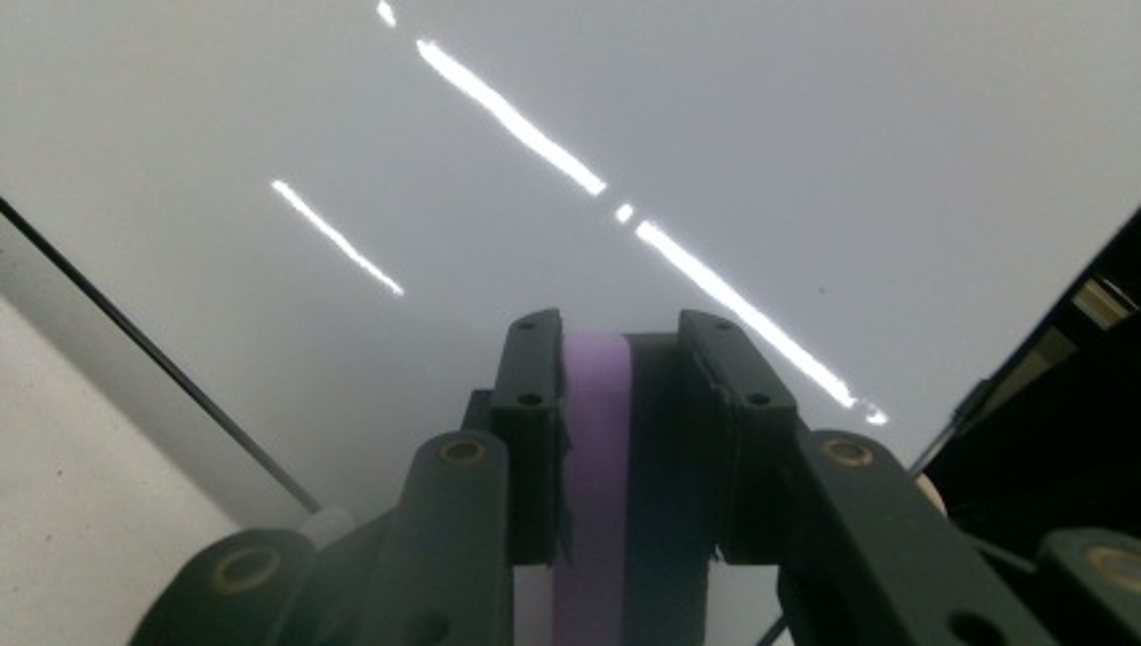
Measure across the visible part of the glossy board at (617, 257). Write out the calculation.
Real size ≈ 27.9 cm
Opposite edges: (65, 257), (1091, 257)
Size in the image = 1091 - 65 = 1026 px
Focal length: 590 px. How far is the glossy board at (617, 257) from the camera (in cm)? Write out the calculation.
Depth = focal length * real size / size in the image = 590 * 27.9 / 1026 = 16.0 cm
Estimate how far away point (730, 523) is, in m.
0.08
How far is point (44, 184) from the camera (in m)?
0.16
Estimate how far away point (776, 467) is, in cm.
7.9
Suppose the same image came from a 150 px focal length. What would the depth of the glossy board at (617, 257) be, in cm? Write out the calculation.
Depth = focal length * real size / size in the image = 150 * 27.9 / 1026 = 4.1 cm
